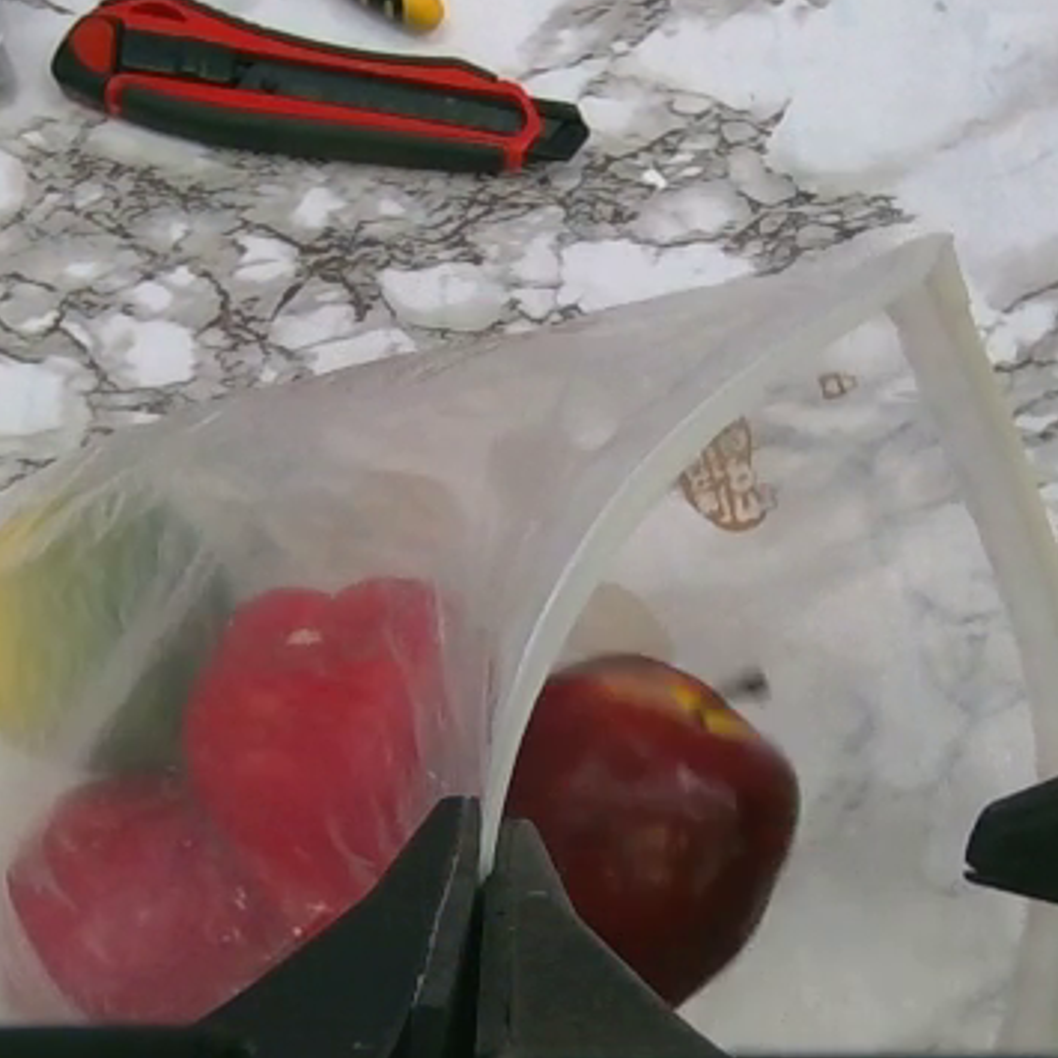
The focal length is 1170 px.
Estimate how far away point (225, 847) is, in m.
0.264
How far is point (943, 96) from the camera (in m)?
0.407
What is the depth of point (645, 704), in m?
0.228
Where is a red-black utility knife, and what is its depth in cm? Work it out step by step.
Position in the image: (153, 58)
Edges: (65, 38), (567, 157)
Size in pixels = √((567 - 65)² + (157 - 38)²) = 516 px
Physical size ≈ 15.4 cm
Distance from the camera = focal length × physical size / size in pixels = 1170 × 15.4 / 516 = 34.9 cm
